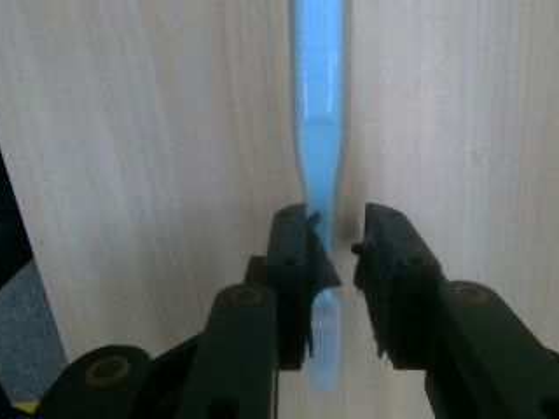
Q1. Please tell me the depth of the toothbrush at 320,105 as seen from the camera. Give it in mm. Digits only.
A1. 109

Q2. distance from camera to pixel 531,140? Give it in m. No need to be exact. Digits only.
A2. 0.11

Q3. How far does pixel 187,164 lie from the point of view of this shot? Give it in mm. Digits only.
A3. 118

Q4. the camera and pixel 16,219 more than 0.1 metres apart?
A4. yes

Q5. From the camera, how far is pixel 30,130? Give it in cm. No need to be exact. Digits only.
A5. 12

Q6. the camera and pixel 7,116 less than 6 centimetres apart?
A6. no

